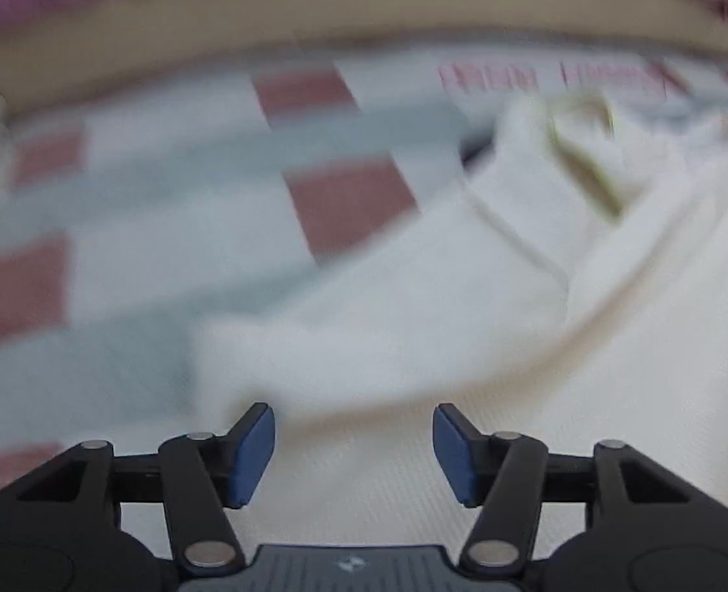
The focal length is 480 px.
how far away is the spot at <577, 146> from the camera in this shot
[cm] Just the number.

27.4

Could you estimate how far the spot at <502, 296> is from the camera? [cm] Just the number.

22.7

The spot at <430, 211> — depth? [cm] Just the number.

26.7

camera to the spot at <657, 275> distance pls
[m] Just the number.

0.225

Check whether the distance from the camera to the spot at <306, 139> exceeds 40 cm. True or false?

False.

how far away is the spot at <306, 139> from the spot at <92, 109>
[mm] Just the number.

197

